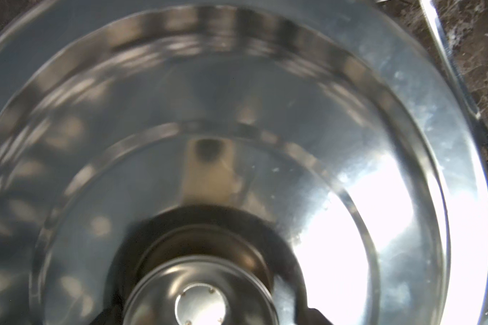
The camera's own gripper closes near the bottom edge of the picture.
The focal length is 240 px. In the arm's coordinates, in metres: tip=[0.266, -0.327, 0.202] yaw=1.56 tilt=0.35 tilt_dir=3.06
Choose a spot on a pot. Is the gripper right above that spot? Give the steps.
Pot: pixel (284, 195)
Going straight down, the gripper lands at: (211, 317)
Offset right in the image ≈ 0.033 m
Offset up in the image ≈ 0.043 m
Image right, in the arm's axes = (cos(yaw), sin(yaw)) = (cos(1.56), sin(1.56)) = (0.011, 1.000)
Image up, in the arm's axes = (-sin(yaw), cos(yaw)) = (-1.000, 0.011)
Move = offset right × image right + offset up × image up = 0.033 × (0.011, 1.000) + 0.043 × (-1.000, 0.011) = (-0.043, 0.033) m
Goal = tip + move = (0.266, -0.327) + (-0.043, 0.033) = (0.223, -0.294) m
Distance to move = √((-0.043)² + 0.033²) = 0.054 m
Lined up (within 0.02 m)? 0.054 ≥ 0.02, so no
